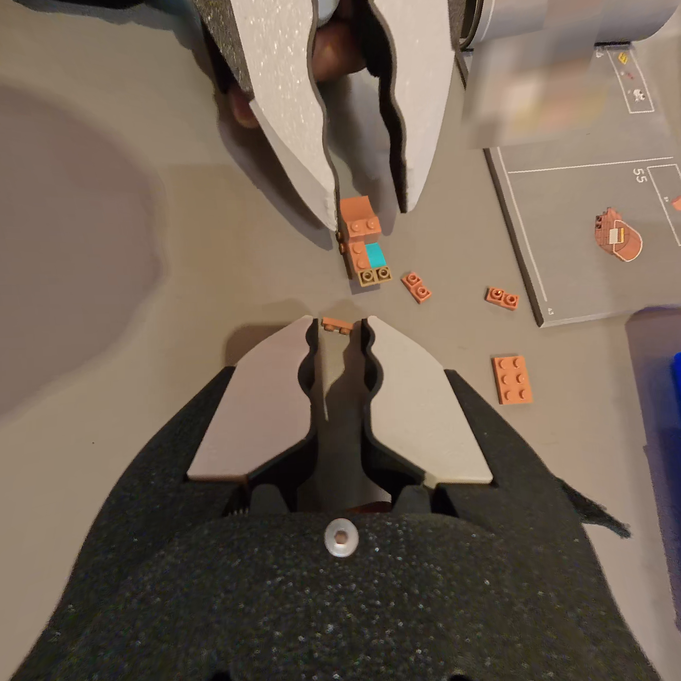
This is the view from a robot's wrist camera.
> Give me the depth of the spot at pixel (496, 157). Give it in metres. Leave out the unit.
0.174
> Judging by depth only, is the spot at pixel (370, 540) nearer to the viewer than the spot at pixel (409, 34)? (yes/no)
Yes
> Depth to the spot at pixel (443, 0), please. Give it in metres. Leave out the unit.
0.099
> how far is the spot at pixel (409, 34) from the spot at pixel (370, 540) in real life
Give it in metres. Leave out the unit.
0.153
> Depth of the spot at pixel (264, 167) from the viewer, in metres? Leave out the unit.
0.165
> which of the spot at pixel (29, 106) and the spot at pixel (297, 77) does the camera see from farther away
spot at pixel (29, 106)
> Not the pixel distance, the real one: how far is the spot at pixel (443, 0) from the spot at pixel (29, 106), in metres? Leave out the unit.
0.221
